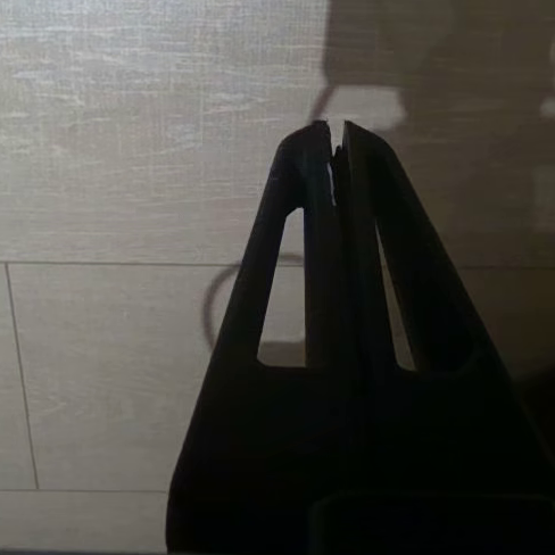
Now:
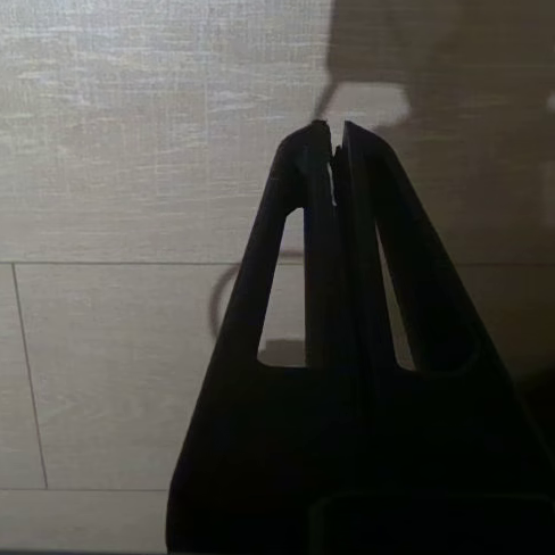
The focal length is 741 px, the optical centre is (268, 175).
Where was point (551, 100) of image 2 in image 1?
[544, 105]
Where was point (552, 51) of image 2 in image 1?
[545, 56]
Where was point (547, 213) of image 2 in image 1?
[540, 217]
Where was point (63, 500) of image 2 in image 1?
[54, 501]
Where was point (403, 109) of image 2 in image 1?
[397, 112]
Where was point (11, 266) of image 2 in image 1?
[5, 266]
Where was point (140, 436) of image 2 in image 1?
[132, 437]
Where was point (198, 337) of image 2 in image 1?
[191, 338]
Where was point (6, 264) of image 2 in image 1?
out of view
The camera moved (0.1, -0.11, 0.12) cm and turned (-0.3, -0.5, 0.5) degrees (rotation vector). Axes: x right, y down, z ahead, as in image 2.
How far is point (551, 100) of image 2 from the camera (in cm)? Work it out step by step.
Same point in image 1: (544, 105)
Lens distortion: small
Corrected for the turn = (544, 105) rotated by (0.3, 0.5, -0.5) degrees = (551, 98)
Disparity in y = 98 - 100 = -2 px, too small to triangulate
Depth by eye ≈ 44.0 cm
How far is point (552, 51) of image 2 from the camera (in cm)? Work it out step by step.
Same point in image 1: (545, 56)
Lens distortion: small
Corrected for the turn = (545, 56) rotated by (0.3, 0.5, -0.5) degrees = (552, 49)
Disparity in y = 49 - 51 = -2 px, too small to triangulate
Depth by eye ≈ 42.9 cm
